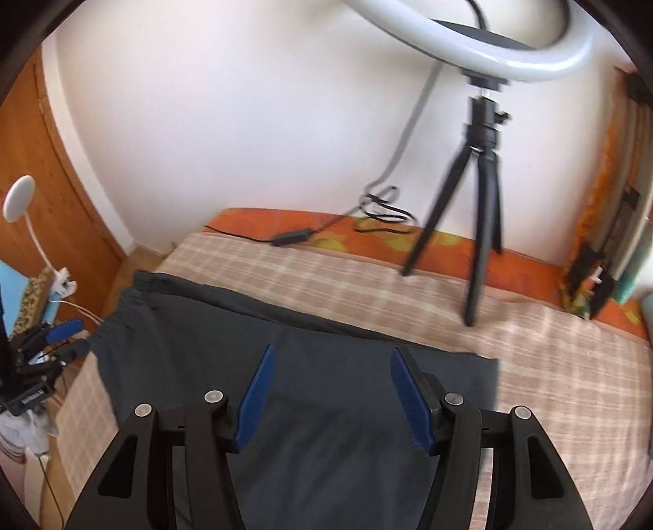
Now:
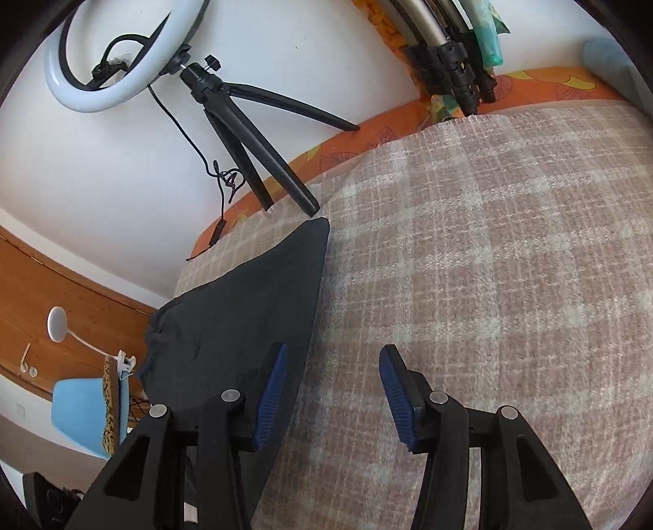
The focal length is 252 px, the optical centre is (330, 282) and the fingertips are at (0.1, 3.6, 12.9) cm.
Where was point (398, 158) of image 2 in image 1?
[545, 324]
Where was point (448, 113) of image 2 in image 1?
[583, 313]
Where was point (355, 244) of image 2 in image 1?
[508, 379]
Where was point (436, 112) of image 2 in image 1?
[576, 306]
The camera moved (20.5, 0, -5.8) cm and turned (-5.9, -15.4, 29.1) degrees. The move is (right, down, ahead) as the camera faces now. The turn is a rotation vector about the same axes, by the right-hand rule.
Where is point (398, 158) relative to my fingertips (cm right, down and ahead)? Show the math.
Match in image 1: (545, 324)
Lens distortion: too large to triangulate
Depth ≈ 18.0 cm
Right of the camera ≈ 5.4 cm
Down from the camera ≈ -9.9 cm
From the fingertips = (right, down, depth) − fingertips = (5.4, -9.9, 18.0) − (0.1, 3.6, 12.9) = (5.3, -13.5, 5.1) cm
Would the fingertips close on that exact spot? no
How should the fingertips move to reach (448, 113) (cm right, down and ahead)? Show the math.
Match in image 1: (583, 313)
Lens distortion: too large to triangulate
Depth ≈ 14.7 cm
Right of the camera ≈ 9.2 cm
Down from the camera ≈ -13.2 cm
From the fingertips = (right, down, depth) − fingertips = (9.2, -13.2, 14.7) − (0.1, 3.6, 12.9) = (9.1, -16.8, 1.8) cm
Would the fingertips close on that exact spot? no
